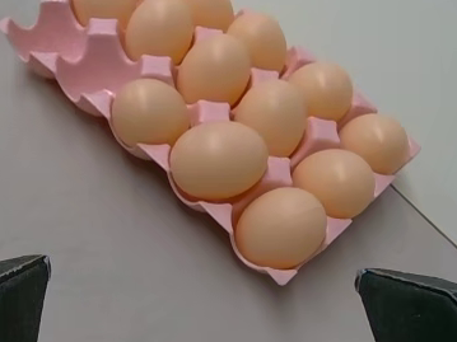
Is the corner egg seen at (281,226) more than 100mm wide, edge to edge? no
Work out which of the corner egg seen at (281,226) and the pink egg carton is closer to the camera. the corner egg
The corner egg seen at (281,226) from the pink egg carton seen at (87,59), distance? 160mm
